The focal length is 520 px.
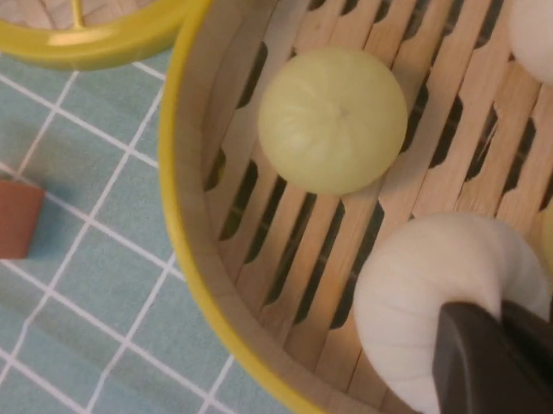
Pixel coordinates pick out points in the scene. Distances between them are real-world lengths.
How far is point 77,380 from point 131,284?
52mm

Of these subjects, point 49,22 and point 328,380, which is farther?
point 49,22

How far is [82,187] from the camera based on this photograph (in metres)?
0.261

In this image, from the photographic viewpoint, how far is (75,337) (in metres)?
0.251

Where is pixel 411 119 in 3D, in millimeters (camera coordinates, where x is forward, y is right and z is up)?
(206, 53, 34)

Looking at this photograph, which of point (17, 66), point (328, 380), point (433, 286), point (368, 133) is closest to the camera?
point (433, 286)

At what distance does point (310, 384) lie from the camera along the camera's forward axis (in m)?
0.175

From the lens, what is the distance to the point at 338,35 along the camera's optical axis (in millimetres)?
213

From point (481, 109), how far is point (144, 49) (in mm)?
153

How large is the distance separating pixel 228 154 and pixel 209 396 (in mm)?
108

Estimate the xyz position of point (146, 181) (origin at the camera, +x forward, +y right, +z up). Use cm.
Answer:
(25.4, -6.3, 1.2)

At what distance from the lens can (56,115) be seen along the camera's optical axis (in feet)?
0.884

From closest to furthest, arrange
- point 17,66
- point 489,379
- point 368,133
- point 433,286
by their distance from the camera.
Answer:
point 489,379
point 433,286
point 368,133
point 17,66

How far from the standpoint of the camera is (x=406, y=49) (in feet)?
0.677

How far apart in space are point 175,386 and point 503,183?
0.536ft

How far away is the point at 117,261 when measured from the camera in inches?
9.90

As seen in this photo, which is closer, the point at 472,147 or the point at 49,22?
the point at 472,147

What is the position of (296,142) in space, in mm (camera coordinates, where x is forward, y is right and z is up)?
(178, 7, 22)

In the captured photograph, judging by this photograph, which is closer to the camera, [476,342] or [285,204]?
[476,342]

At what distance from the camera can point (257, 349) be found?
0.172 meters

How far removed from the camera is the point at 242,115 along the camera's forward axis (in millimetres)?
213

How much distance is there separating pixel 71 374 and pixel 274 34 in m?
0.183

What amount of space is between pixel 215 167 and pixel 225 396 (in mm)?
102
